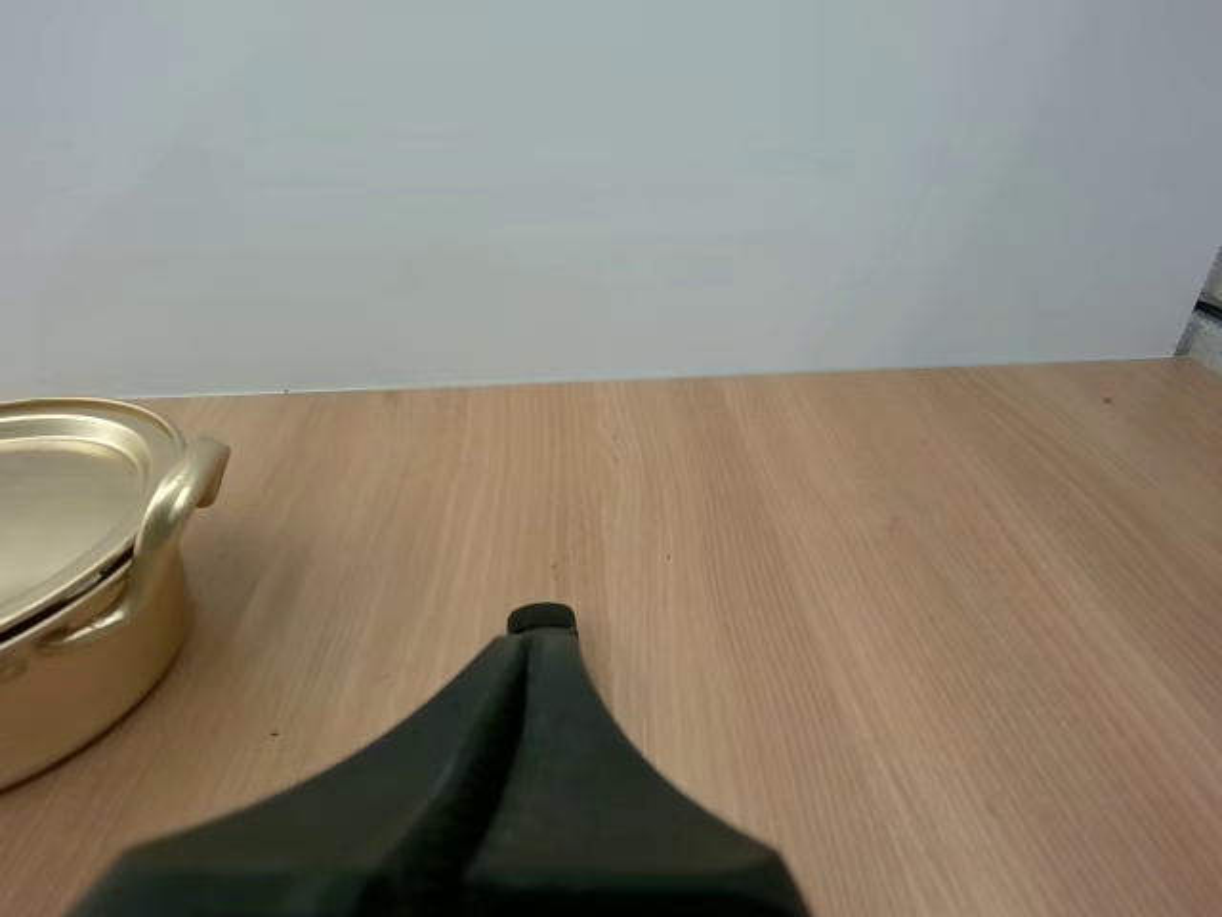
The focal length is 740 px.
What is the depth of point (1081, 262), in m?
0.468
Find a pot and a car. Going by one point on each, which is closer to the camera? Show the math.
Pot: pixel (79, 574), depth ≈ 22.4 cm
Car: pixel (541, 618), depth ≈ 28.7 cm
Comparison: 22.4 < 28.7
Closer to the camera: pot
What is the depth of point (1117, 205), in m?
0.449
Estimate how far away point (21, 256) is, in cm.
42.4
